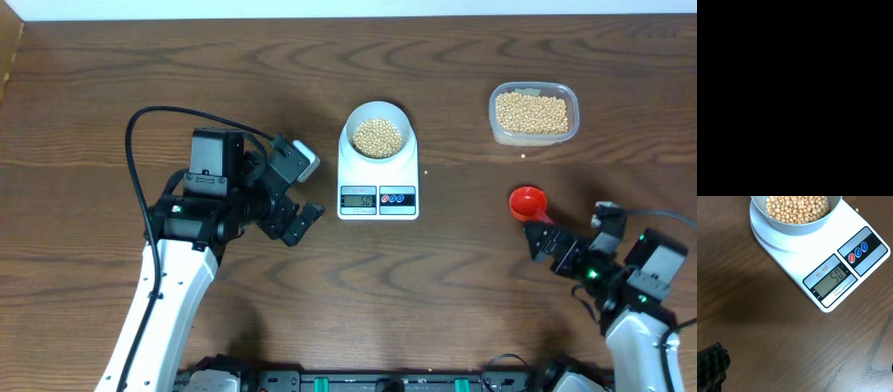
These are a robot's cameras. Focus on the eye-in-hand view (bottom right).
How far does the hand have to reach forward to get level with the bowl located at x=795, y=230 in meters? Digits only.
0.170

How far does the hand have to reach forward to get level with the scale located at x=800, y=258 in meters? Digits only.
0.190

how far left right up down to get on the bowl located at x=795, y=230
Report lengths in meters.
left 0.021, then up 0.046

